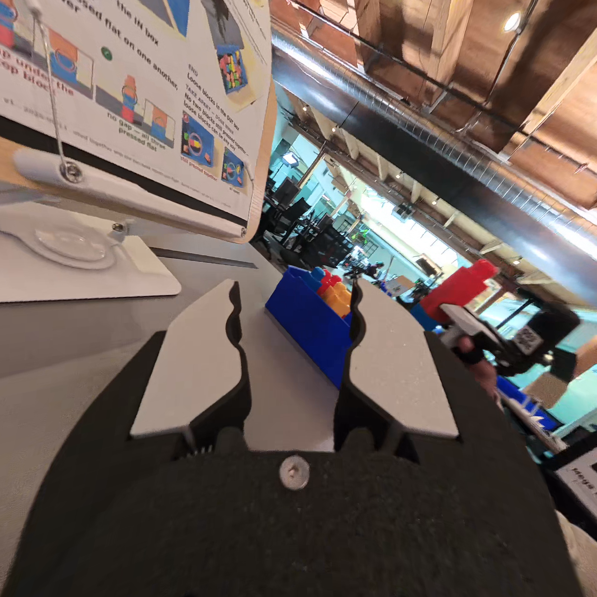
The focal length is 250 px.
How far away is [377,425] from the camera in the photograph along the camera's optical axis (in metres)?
0.066

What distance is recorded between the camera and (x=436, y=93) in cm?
330.4

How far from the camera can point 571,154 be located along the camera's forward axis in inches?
116.60

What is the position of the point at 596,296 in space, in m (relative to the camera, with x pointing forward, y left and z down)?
(3.301, -3.928, -0.027)

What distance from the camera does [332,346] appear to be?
0.465 metres

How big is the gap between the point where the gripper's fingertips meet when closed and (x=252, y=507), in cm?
10.9

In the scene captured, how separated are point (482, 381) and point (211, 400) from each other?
421 millimetres

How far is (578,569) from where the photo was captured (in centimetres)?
31.6

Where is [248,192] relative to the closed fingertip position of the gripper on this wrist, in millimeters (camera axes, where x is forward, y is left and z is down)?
(203, 68, -137)

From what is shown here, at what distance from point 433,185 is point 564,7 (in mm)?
1976

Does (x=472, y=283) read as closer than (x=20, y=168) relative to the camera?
No

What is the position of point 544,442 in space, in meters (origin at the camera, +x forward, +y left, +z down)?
(1.644, -1.613, 0.944)

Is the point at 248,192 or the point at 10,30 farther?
the point at 248,192

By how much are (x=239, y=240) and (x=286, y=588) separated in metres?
0.353

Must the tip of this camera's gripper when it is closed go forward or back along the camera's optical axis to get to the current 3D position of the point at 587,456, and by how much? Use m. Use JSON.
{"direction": "forward", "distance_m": 0.455}

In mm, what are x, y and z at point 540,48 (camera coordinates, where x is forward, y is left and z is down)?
(2377, -2300, -2374)

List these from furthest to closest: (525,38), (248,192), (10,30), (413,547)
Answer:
(525,38) > (248,192) > (10,30) > (413,547)

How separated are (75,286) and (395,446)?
1.032ft

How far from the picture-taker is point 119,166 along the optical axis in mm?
186

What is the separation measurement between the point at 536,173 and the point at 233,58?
459.7cm

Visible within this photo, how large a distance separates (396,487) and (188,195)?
0.278 metres

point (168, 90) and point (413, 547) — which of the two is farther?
point (168, 90)

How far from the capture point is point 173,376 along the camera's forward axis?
2.87 inches

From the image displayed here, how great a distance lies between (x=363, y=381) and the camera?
7.2 cm

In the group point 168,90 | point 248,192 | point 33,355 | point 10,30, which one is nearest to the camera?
point 10,30

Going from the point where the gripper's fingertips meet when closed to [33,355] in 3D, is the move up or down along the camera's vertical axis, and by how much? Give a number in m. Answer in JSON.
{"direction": "down", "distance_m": 0.051}

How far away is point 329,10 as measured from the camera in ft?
12.471
